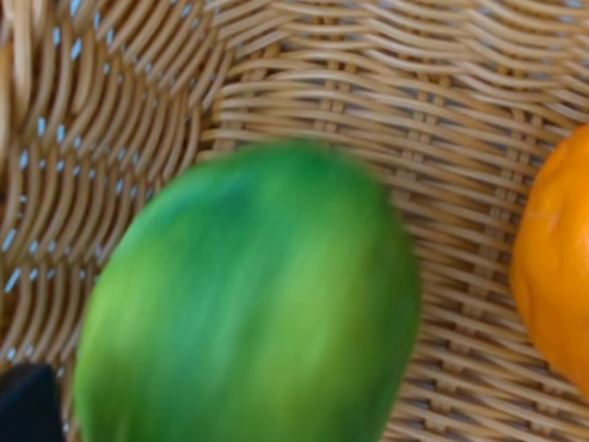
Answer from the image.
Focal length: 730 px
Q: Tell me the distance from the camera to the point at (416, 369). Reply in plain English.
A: Relative to the camera, the point at (416, 369) sits at a depth of 20.1cm.
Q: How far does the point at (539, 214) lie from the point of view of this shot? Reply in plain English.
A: The distance between the lens and the point at (539, 214) is 17.0cm.
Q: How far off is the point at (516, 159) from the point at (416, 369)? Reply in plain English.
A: The Euclidean distance from the point at (416, 369) to the point at (516, 159) measures 6.4cm.
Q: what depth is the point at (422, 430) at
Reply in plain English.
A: The estimated depth of the point at (422, 430) from the camera is 20.4cm.
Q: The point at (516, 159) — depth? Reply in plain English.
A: Along the camera's viewing axis, the point at (516, 159) is 19.8cm out.
